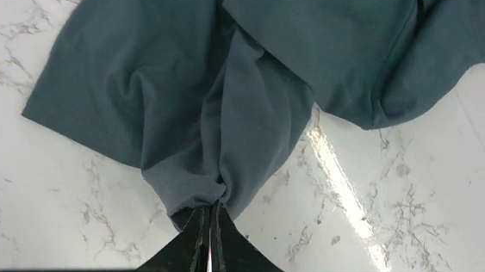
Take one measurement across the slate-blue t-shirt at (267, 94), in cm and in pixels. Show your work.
Physical size ~ 37.3 cm
Opposite edges: (32, 94), (445, 94)
Size in the image = 445 - 32 = 413 px
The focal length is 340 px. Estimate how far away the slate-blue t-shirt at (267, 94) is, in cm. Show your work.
Distance from the camera = focal length * physical size / size in the image = 340 * 37.3 / 413 = 30.7 cm
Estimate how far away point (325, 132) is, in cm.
32.0
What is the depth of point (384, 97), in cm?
29.6
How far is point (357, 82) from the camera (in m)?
0.295
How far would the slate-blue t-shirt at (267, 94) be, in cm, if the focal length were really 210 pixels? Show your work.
Distance from the camera = focal length * physical size / size in the image = 210 * 37.3 / 413 = 19.0 cm
